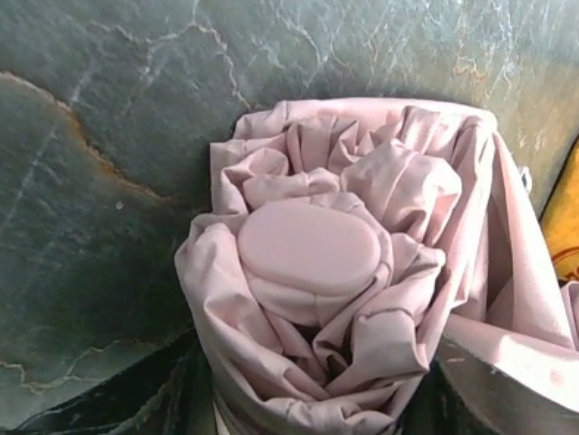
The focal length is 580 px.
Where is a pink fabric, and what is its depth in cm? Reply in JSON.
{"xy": [319, 349], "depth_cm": 10.1}
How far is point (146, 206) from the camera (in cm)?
10.8
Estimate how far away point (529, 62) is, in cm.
27.5
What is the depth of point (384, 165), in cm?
10.6
